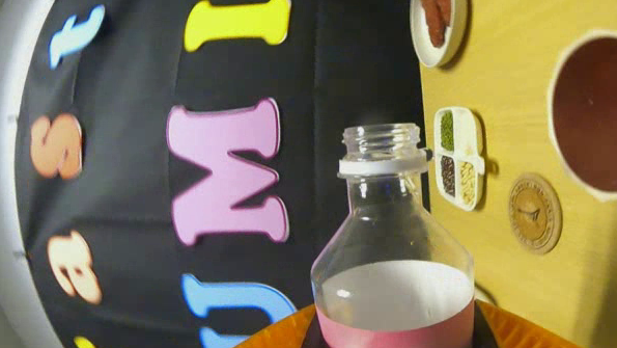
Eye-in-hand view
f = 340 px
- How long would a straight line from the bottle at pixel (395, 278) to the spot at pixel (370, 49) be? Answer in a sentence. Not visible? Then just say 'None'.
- That's roughly 30.6in.
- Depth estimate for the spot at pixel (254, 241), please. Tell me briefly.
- 29.4in, roughly.
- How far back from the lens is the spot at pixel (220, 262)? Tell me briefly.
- Close to 29.5in.
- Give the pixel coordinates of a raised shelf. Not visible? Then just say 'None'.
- None
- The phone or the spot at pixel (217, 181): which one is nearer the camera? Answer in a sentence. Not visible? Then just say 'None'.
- None
